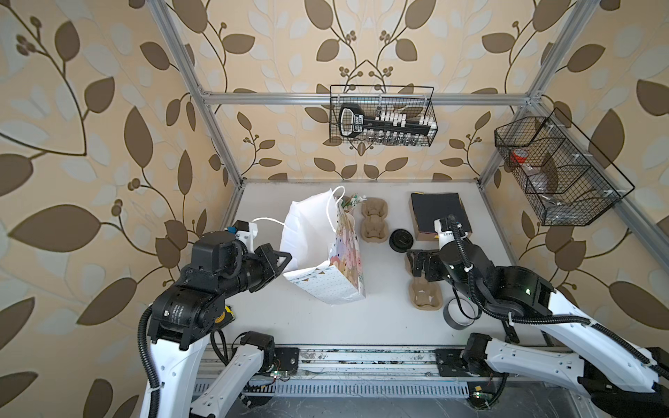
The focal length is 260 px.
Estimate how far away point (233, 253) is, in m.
0.445
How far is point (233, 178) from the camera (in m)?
1.225
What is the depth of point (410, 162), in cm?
118.4
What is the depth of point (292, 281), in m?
0.584
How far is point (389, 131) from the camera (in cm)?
88.0
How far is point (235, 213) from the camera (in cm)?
113.2
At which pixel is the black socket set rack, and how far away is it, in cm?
(386, 124), 85.2 cm
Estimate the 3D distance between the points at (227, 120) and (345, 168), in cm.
53.1
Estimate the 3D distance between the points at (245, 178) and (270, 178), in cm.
12.9
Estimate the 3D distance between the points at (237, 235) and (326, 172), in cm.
73.0
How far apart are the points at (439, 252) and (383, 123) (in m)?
0.511
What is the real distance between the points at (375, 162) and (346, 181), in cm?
17.7
